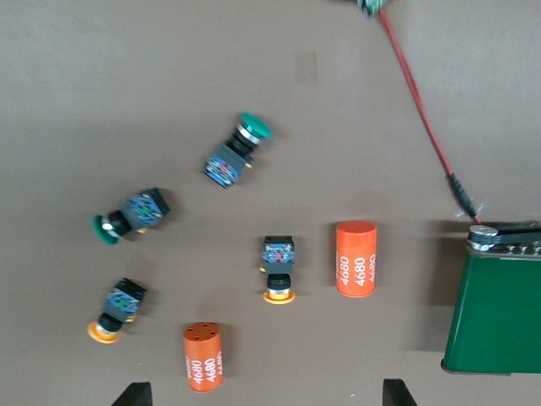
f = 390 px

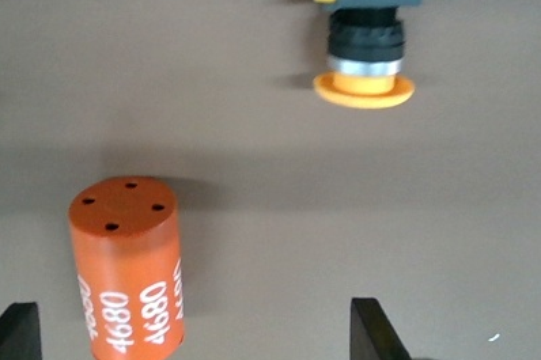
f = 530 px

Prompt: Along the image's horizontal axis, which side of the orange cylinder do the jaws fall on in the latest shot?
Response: Right.

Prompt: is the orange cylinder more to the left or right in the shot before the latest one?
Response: Right.

